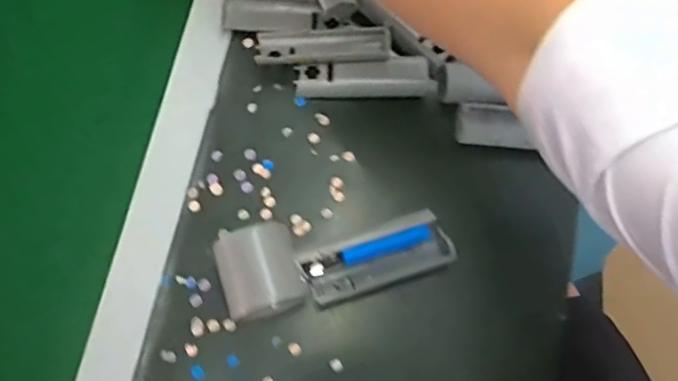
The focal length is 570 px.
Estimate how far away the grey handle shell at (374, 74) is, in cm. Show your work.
Edges: (294, 84), (436, 81)
Actual size ≈ 11.3 cm
Size in the image = √((436 - 294)² + (84 - 81)²) = 142 px
Distance = focal length · actual size / size in the image = 570 · 11.3 / 142 = 45.4 cm
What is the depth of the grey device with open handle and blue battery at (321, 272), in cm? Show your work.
Edges: (220, 277), (449, 237)
Actual size ≈ 16.6 cm
Size in the image = √((449 - 220)² + (277 - 237)²) = 232 px
Distance = focal length · actual size / size in the image = 570 · 16.6 / 232 = 40.8 cm
